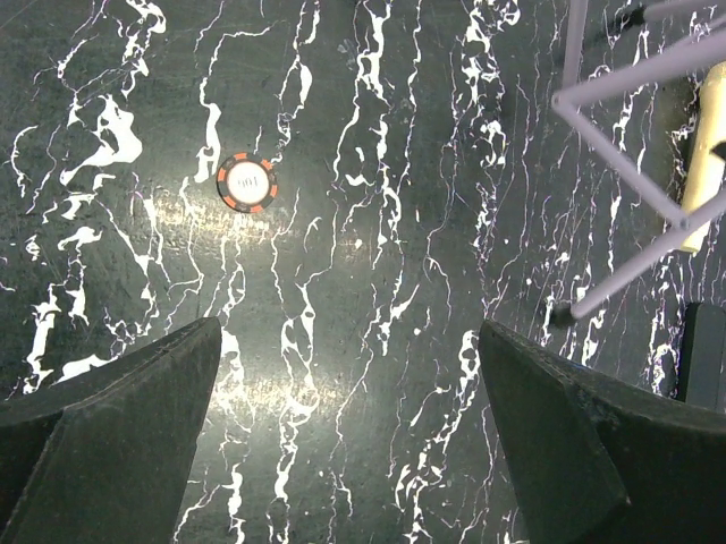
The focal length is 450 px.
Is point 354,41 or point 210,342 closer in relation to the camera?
point 210,342

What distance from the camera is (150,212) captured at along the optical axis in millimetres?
272

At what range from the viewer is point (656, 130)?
0.52 m

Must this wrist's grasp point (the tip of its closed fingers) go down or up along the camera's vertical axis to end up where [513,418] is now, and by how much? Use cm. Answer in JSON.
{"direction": "down", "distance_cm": 2.0}

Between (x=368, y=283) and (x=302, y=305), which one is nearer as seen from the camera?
(x=302, y=305)

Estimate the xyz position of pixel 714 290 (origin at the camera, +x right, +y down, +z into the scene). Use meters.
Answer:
(0.484, 0.020, 0.591)

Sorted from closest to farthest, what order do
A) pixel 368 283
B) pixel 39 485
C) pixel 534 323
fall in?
pixel 39 485 < pixel 368 283 < pixel 534 323

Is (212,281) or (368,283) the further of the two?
(368,283)

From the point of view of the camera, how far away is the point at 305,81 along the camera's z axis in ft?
1.03

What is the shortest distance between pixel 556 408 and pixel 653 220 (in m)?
0.54

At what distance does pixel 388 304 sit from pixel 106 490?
28.3 centimetres

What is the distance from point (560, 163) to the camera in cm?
44.1

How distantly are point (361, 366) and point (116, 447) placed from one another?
10.52 inches

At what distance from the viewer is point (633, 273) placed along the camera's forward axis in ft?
1.16

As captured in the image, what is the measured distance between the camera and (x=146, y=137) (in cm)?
26.9

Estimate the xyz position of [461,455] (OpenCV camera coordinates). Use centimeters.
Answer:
(9.5, 16.0, 39.5)

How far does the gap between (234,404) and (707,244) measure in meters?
0.63

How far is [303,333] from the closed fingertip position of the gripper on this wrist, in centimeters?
17.7

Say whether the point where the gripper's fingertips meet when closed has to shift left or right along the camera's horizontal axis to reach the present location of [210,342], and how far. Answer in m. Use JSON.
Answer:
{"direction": "left", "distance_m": 0.044}

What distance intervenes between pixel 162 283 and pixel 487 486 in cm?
33.8

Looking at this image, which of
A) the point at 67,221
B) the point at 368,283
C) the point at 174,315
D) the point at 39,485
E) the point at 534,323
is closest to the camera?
the point at 39,485

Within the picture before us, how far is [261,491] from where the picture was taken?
1.022 feet

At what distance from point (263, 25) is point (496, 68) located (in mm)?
214

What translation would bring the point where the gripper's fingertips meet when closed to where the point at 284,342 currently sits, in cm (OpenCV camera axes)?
(-4.8, 2.9, 16.6)

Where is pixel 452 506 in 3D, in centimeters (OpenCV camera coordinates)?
(8.7, 20.5, 39.3)

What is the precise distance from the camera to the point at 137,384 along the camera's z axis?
93 mm

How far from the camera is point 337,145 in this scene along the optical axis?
32.8cm
